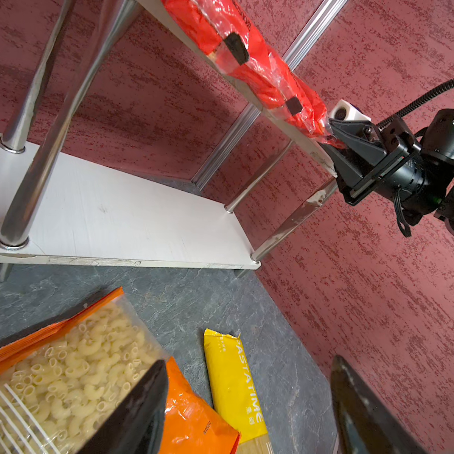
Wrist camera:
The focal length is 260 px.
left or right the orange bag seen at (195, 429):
Left.
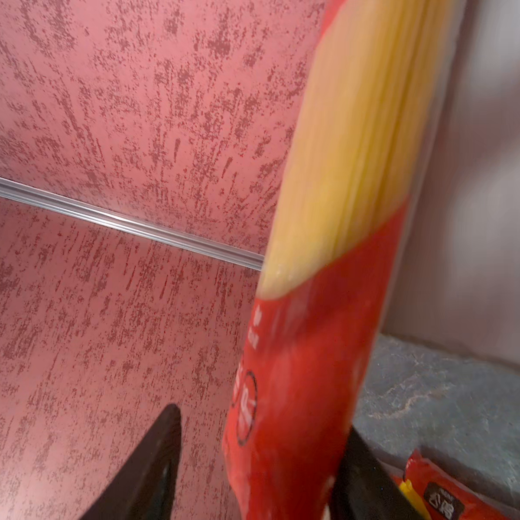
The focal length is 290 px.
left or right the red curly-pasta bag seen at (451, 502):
Right.
